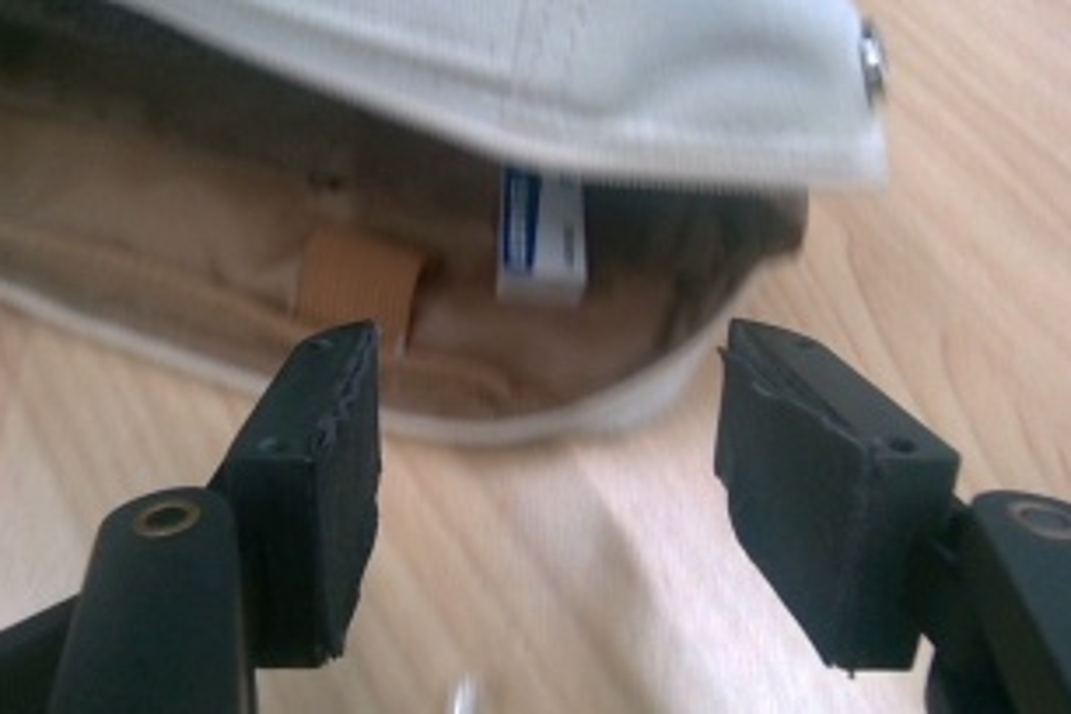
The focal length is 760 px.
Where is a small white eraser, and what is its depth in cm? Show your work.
Pixel: (540, 232)
Edge pixels: (502, 236), (582, 236)
Size in pixels = 582 - 502 = 80 px
Physical size ≈ 1.6 cm
Distance = focal length · physical size / size in pixels = 760 · 1.6 / 80 = 15.2 cm
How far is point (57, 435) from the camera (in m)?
0.16
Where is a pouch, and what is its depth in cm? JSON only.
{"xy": [194, 120], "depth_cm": 18.6}
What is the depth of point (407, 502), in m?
0.15
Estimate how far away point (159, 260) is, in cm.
17.2
